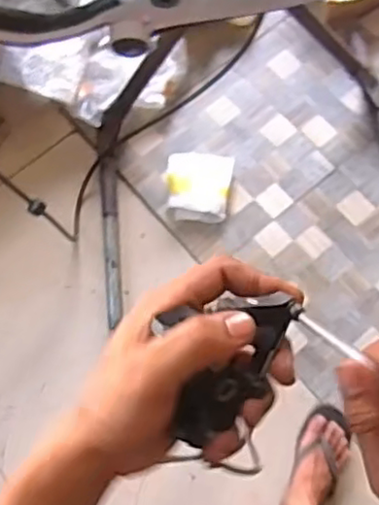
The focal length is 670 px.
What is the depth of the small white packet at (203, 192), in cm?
155.5
